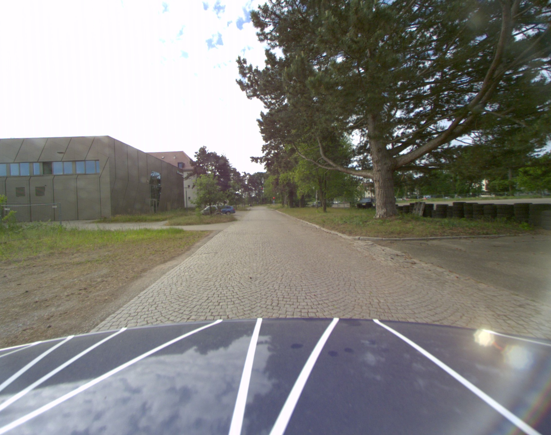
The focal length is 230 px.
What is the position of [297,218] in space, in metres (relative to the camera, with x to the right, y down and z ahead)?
(1.98, 0.07, 21.48)

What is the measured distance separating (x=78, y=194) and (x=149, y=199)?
32.6ft

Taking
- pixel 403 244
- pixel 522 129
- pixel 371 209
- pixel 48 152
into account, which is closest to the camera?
pixel 522 129

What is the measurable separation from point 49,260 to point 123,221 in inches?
655

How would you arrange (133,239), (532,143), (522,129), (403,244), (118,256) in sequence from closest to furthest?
1. (532,143)
2. (522,129)
3. (118,256)
4. (403,244)
5. (133,239)

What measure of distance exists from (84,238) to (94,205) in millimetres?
18354

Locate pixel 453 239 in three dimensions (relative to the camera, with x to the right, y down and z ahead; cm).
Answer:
(638, 77, 871)

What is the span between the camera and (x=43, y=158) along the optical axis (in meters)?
24.3

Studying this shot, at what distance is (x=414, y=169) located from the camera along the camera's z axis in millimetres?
12095

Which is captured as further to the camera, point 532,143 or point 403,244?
point 403,244

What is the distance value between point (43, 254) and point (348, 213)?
20847 mm

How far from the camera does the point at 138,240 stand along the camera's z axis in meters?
10.9

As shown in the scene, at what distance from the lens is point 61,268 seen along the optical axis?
608 cm

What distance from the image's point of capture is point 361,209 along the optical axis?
930 inches

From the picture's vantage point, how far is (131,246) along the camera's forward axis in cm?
963

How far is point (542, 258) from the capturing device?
6320 millimetres

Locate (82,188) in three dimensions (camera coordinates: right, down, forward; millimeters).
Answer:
(-22787, -3382, 24991)

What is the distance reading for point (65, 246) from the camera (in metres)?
9.55

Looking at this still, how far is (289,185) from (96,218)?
29.0m

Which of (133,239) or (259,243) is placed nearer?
(259,243)

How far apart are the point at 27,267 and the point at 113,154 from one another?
978 inches

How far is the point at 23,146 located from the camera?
2406 cm

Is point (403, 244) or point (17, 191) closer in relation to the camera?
point (403, 244)
